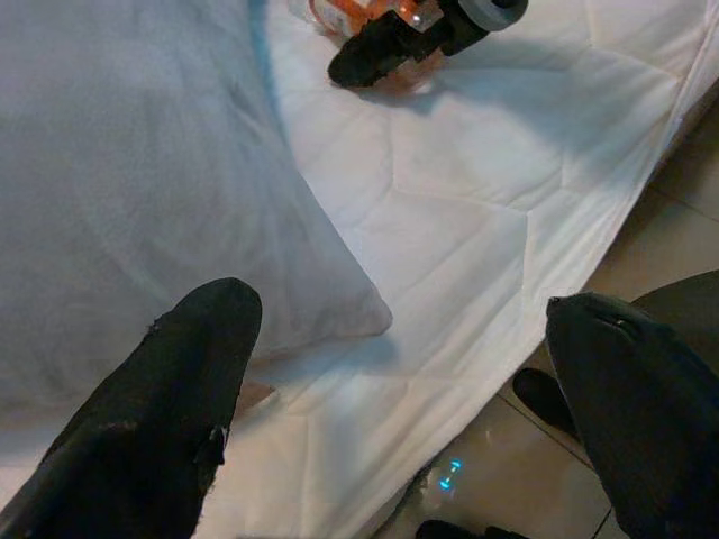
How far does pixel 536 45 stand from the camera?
0.330 m

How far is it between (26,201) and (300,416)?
0.175 metres

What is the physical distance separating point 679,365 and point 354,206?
235mm

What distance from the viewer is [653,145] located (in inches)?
13.07

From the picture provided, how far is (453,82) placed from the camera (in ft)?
1.057

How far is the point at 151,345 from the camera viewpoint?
0.071m

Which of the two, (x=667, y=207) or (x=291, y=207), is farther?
(x=667, y=207)

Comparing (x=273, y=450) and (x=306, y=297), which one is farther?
(x=273, y=450)

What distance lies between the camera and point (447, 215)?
0.972ft

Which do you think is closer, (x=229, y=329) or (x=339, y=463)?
(x=229, y=329)

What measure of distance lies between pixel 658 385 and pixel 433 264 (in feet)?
0.729

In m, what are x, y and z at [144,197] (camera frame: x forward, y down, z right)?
(0.148, -0.024, -0.071)

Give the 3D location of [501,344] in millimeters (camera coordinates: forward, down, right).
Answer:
(301, 48, 92)

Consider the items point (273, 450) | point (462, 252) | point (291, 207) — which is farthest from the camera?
point (462, 252)

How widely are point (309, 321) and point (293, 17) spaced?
0.272m

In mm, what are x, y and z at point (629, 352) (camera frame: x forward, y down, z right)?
(75, 13, 44)

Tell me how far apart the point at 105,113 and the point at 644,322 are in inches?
6.31

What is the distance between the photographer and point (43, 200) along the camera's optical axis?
0.466 ft

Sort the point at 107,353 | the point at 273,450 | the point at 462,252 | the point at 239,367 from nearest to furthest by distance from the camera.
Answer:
1. the point at 239,367
2. the point at 107,353
3. the point at 273,450
4. the point at 462,252

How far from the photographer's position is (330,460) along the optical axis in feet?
0.871

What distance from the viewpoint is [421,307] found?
28.4cm

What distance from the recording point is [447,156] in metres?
0.306

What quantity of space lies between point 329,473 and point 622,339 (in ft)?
0.739
